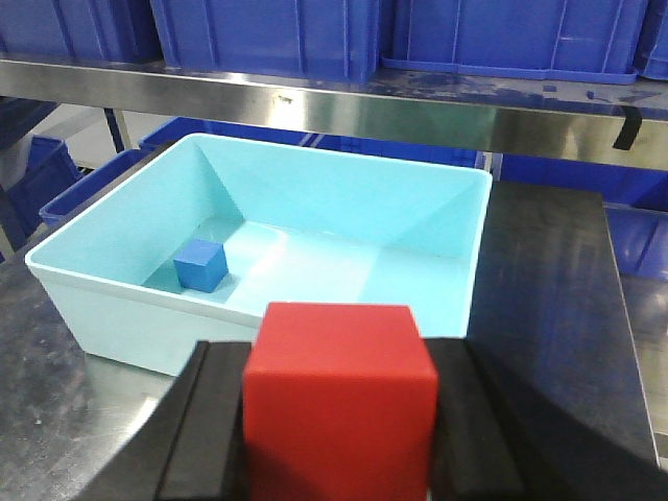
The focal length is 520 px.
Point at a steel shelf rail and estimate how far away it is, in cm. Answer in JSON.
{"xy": [313, 98], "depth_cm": 66.6}
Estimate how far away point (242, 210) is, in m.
0.589
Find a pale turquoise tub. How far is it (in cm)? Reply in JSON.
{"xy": [125, 318], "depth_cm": 37.9}
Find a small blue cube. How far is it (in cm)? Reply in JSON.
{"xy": [198, 264], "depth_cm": 47.4}
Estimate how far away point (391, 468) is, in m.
0.094
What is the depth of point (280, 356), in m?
0.091
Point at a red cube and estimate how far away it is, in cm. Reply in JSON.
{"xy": [339, 402], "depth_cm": 8.8}
